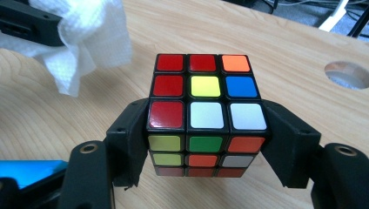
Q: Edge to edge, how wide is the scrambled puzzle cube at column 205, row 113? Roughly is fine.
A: 5 cm
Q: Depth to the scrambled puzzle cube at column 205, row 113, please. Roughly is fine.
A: 8 cm
